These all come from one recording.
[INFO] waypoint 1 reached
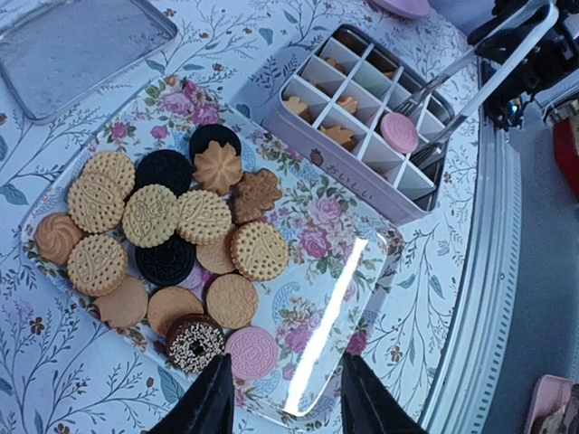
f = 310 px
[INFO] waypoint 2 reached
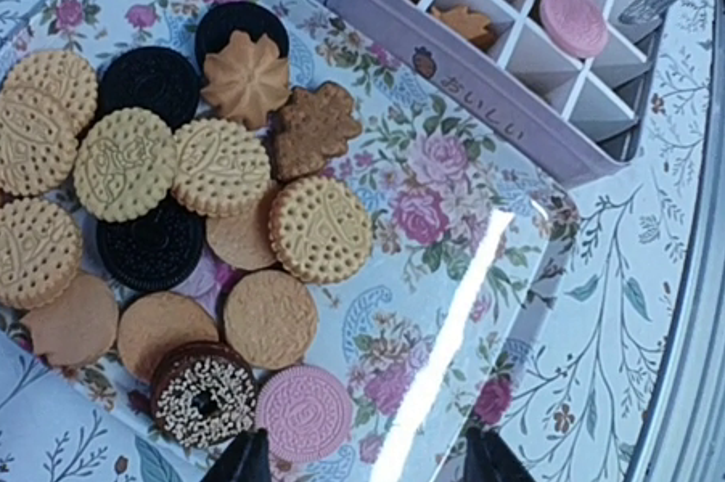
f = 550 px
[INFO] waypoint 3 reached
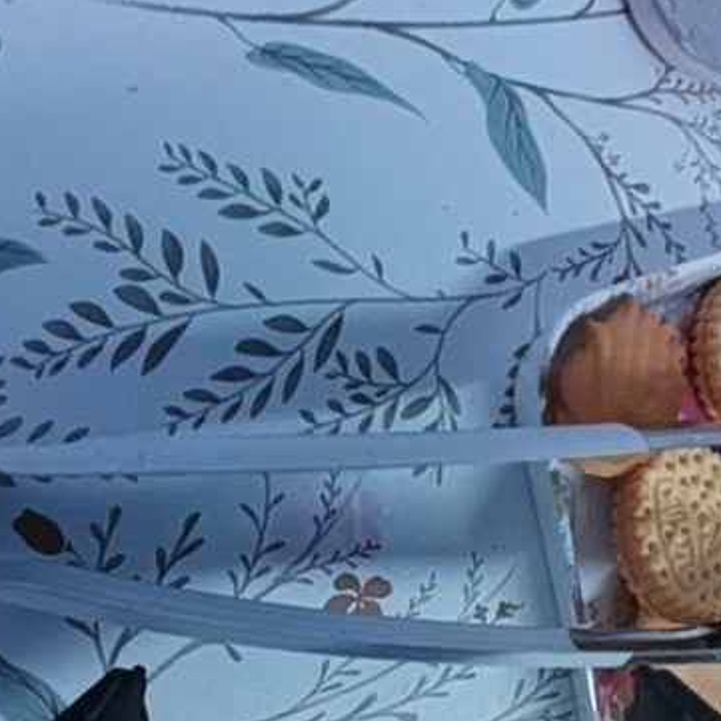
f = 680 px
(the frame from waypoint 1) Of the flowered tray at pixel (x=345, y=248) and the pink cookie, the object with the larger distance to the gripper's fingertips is the flowered tray.
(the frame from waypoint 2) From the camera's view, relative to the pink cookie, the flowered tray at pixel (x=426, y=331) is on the right.
